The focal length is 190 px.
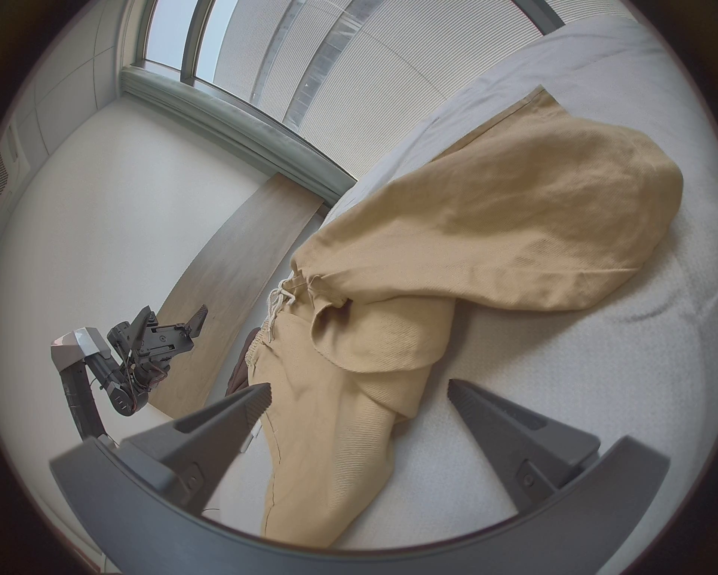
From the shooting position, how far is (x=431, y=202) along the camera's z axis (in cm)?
10.6

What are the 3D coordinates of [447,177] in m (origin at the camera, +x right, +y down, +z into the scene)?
(0.049, -0.061, 0.094)

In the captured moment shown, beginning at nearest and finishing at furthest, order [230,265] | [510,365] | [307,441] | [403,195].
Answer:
[510,365] < [403,195] < [307,441] < [230,265]

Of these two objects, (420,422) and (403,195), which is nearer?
(420,422)

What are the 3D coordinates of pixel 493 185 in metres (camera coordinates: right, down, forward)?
(0.066, -0.050, 0.076)

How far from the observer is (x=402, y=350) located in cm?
7.9

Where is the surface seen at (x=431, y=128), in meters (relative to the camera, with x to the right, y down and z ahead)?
(0.183, -0.400, 0.386)

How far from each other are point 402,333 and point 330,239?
12.9 centimetres

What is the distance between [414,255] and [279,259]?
1.038m

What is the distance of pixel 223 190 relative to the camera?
3.247ft

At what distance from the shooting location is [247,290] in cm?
88.7

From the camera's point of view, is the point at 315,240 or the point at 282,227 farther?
the point at 282,227

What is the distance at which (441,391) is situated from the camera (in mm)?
87

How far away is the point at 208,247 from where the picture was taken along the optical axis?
833mm

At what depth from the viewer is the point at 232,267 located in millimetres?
874

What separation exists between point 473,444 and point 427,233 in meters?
0.107

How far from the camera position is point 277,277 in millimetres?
1005

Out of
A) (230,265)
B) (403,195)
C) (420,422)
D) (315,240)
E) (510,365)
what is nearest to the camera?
(510,365)

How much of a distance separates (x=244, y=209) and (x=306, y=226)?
406mm

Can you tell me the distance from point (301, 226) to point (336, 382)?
113.1 centimetres

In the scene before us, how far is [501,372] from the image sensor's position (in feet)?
0.220

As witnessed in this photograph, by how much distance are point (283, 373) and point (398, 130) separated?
3.891 feet
